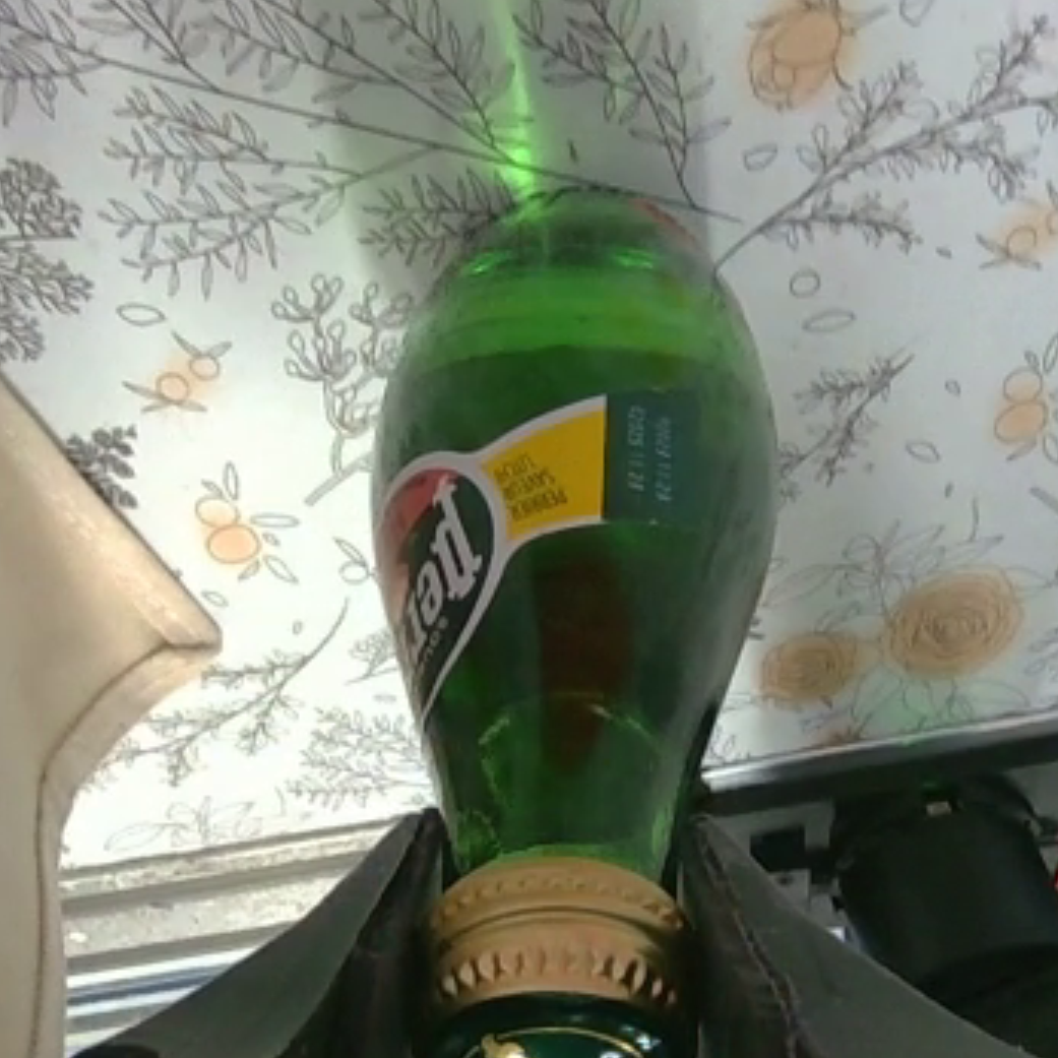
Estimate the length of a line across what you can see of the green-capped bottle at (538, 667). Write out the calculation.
True size: about 4.4 cm
Edge pixels: (403, 667), (730, 667)
Size in pixels = 730 - 403 = 327 px
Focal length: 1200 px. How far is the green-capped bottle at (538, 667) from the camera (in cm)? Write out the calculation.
Distance = focal length * true size / size in pixels = 1200 * 4.4 / 327 = 16.1 cm
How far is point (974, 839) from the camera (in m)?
0.35
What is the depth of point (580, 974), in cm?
11.1
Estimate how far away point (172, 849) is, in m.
0.37
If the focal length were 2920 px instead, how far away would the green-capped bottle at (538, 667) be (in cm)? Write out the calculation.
Distance = focal length * true size / size in pixels = 2920 * 4.4 / 327 = 39.3 cm
